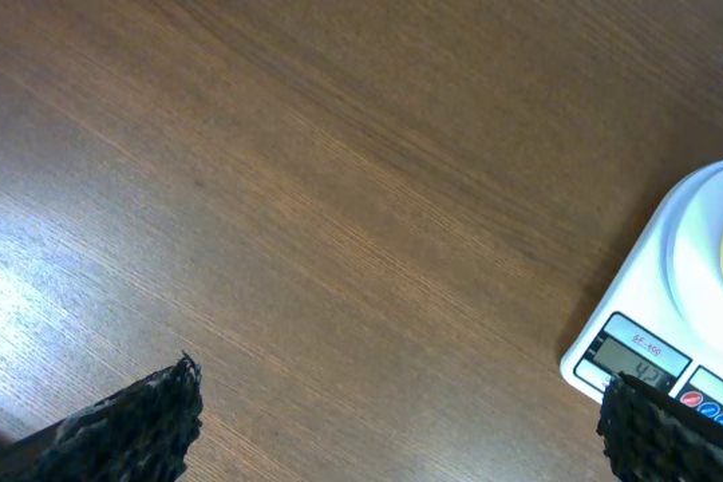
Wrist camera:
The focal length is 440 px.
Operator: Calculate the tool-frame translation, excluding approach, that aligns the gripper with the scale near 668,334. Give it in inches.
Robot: 7.3 inches to the right, 4.8 inches down
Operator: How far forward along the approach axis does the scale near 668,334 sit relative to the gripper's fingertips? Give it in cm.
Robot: About 17.7 centimeters
